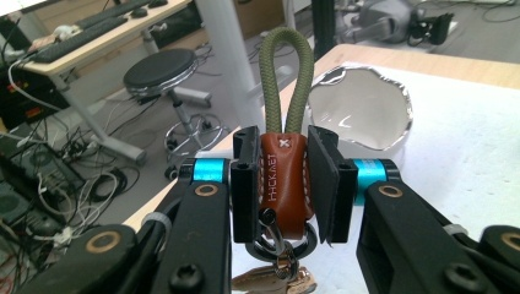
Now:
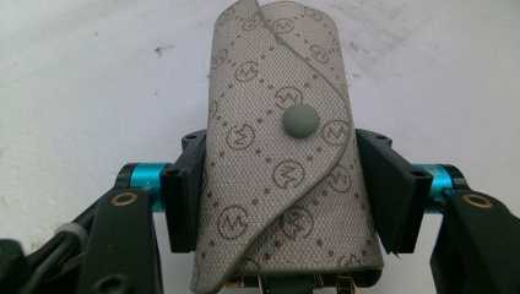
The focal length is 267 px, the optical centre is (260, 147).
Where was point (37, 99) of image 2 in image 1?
out of view
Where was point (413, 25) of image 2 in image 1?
out of view
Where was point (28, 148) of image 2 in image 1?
out of view
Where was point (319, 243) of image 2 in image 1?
out of view
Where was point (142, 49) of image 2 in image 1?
out of view
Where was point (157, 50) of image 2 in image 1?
out of view
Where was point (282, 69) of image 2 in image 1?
out of view
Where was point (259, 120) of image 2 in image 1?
out of view
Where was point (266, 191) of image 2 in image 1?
out of view
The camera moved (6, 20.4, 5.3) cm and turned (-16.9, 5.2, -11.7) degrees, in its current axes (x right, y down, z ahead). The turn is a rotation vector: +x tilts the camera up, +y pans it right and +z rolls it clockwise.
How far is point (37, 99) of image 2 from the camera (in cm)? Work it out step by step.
In image 1: out of view, so can't triangulate
Depth ≈ 17.4 cm
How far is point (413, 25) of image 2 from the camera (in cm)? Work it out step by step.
In image 1: out of view, so can't triangulate
Depth ≈ 21.3 cm
